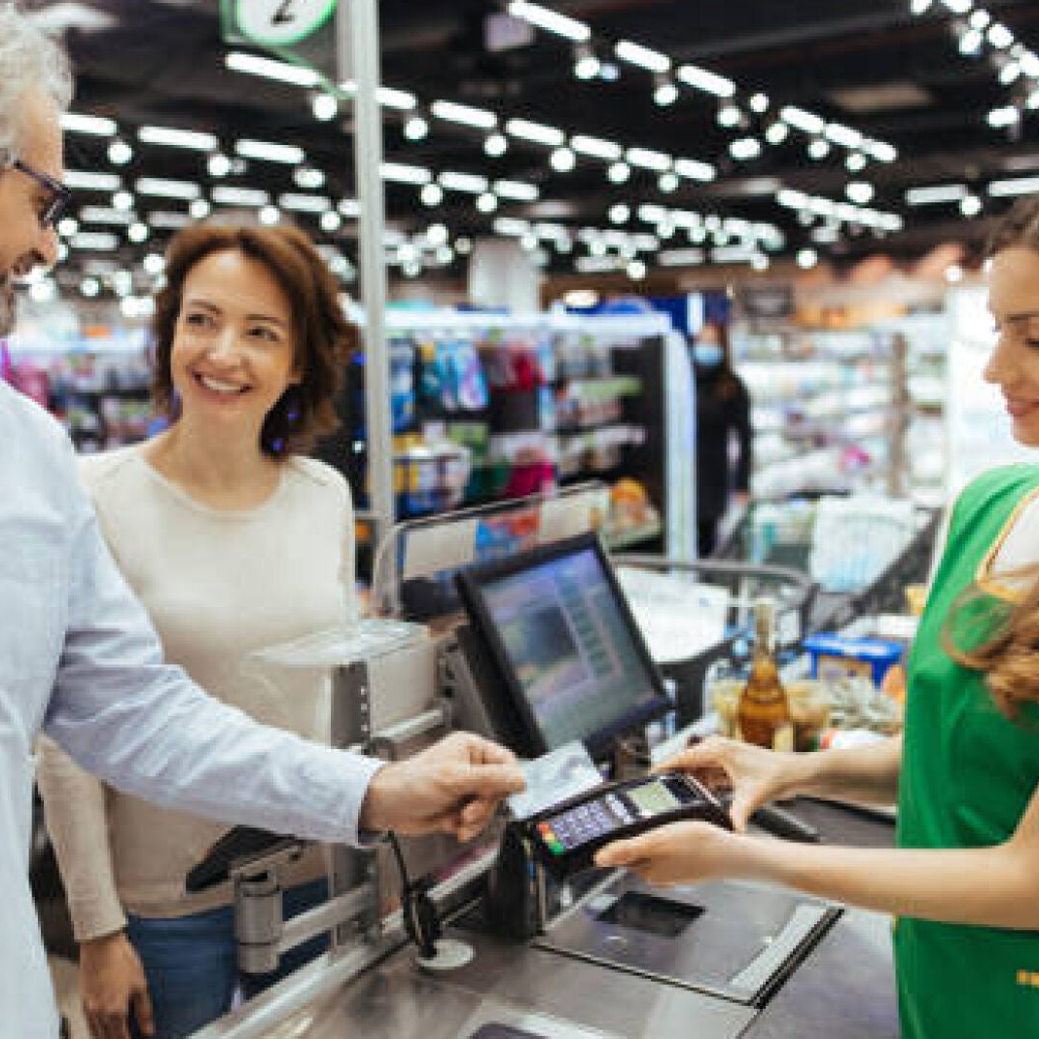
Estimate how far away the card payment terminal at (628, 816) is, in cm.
137.6
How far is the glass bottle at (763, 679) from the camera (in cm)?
216.8
